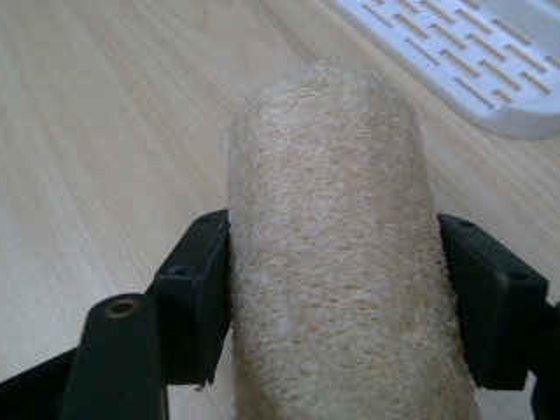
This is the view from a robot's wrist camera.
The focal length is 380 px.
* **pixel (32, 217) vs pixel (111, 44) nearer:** Pixel (32, 217)
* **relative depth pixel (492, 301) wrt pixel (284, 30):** -12.3 centimeters
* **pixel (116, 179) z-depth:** 15.5 centimeters
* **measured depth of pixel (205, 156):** 15.8 centimeters
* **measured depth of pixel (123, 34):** 19.3 centimeters
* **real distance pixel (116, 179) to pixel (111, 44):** 8.0 centimeters
